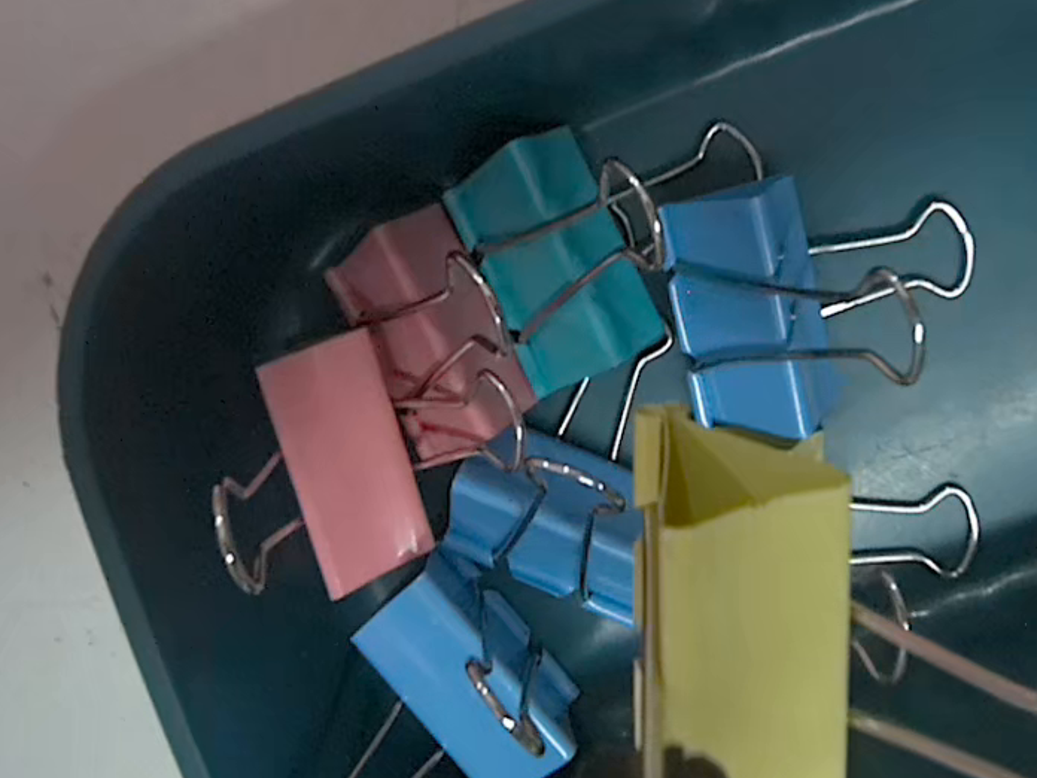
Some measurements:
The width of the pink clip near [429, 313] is 2.8 centimeters.
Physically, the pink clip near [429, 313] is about 5.0 centimeters in length.
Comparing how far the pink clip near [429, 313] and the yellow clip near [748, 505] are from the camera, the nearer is the yellow clip.
